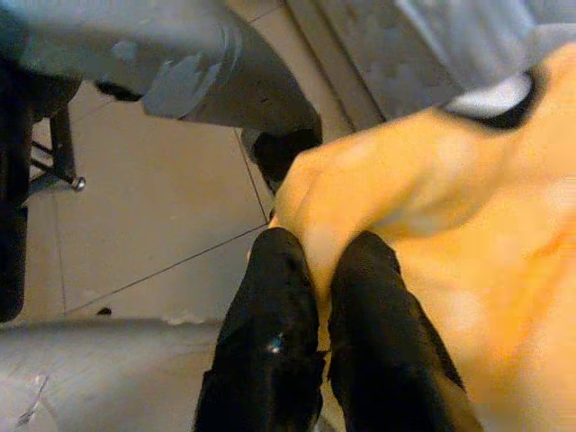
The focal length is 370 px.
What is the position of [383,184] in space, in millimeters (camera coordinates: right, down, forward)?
(22, -7, 85)

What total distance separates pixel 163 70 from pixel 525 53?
229 millimetres

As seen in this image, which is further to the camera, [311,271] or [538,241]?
[538,241]

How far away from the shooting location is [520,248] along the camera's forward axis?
4.08 inches

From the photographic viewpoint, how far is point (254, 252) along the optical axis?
80 millimetres

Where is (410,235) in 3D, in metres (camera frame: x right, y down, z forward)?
(0.033, 0.006, 0.098)

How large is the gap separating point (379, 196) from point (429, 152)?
19 mm

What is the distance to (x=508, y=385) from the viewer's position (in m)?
0.09

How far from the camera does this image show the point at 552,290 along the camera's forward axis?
9.9cm

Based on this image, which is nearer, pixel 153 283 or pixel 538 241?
pixel 538 241

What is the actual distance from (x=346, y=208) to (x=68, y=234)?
1011mm

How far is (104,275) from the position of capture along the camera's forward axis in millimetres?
852

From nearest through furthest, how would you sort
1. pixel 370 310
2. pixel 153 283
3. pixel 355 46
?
pixel 370 310 → pixel 355 46 → pixel 153 283

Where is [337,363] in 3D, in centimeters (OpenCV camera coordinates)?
(0.9, 2.7, 6.6)

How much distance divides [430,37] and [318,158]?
0.23 m

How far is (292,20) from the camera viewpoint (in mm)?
898

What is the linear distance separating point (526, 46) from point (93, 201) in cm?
95.9

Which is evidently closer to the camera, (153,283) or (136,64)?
(136,64)

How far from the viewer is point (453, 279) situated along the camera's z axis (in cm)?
9.7

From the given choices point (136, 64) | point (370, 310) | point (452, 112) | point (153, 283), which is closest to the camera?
point (370, 310)

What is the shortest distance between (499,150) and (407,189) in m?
0.03

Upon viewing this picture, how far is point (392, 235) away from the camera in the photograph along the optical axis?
96 millimetres

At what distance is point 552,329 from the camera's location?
0.09 m
